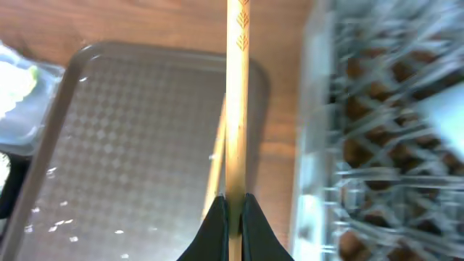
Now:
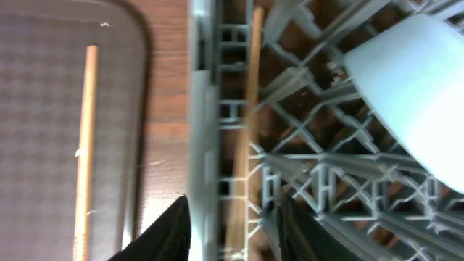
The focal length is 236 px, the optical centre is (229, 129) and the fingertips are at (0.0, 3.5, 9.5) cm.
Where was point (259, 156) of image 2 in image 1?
[348, 172]
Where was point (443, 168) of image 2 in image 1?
out of view
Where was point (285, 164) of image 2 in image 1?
[370, 178]
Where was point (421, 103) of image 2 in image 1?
out of view
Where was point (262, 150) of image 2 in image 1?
[350, 167]
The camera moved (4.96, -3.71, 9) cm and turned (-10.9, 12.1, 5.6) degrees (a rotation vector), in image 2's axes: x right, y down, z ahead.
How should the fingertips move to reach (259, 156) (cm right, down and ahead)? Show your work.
Same point in image 1: (348, 172)
Lens distortion: small
Corrected for the turn = (348, 172) rotated by (10.9, -12.1, -5.6) degrees = (291, 117)
Parallax in y = 117 − 156 = -39 px
Pixels from centre = 117 − 129 = -12 px
Depth = (focal length × move down − pixels from centre × move ahead) ÷ parallax = (236 × (-3.71) − (-12) × 9) ÷ (-39) = (-875.56 − (-108)) ÷ (-39) = -767.56 ÷ (-39) = 19.7 cm
Right of the camera = (x − centre x) × depth ÷ focal length = (259 − 229) × 19.7 ÷ 236 = 2.5 cm
Down from the camera = (y − centre y) × depth ÷ focal length = (156 − 129) × 19.7 ÷ 236 = 2.3 cm
From the fingertips = (right, down, depth) − fingertips = (2.5, 2.3, 19.7) − (0.0, 3.5, 9.5) = (2.5, -1.2, 10.2) cm
Is that point where the fingertips would close? no
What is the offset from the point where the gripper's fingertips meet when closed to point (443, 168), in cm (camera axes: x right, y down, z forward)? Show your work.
Same point in image 1: out of view, so can't triangulate
Depth by eye ≈ 12.1 cm
Right of the camera = (x − centre x) × depth ÷ focal length = (443 − 229) × 12.1 ÷ 236 = 11.0 cm
Down from the camera = (y − centre y) × depth ÷ focal length = (168 − 129) × 12.1 ÷ 236 = 2.0 cm
From the fingertips = (right, down, depth) − fingertips = (11.0, 2.0, 12.1) − (0.0, 3.5, 9.5) = (11.0, -1.5, 2.6) cm
Is that point where the fingertips would close? no
